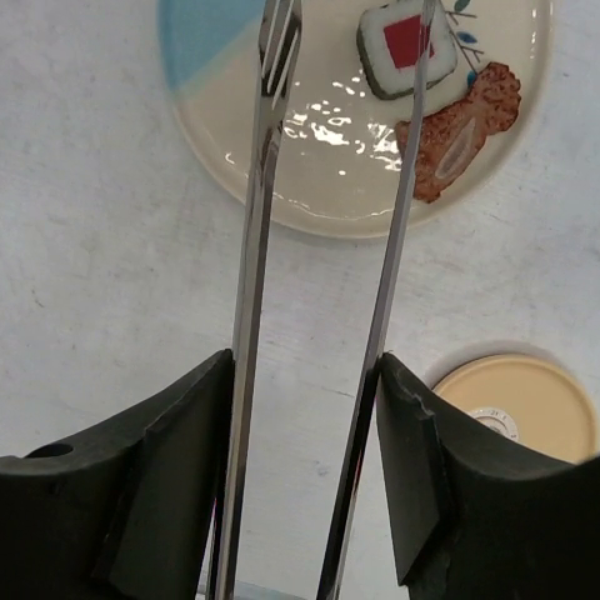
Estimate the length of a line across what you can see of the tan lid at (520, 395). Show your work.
Actual span ≈ 9.6 cm
Edge pixels: (461, 367), (597, 432)
Apparent span = sqrt((597 - 461)^2 + (432 - 367)^2) = 151 px
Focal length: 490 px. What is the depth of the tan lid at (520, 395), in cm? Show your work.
Depth = focal length * actual span / apparent span = 490 * 9.6 / 151 = 31.2 cm
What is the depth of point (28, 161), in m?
0.283
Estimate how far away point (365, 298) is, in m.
0.299
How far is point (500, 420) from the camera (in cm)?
30.4
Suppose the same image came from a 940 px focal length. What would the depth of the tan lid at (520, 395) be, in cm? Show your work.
Depth = focal length * actual span / apparent span = 940 * 9.6 / 151 = 59.8 cm
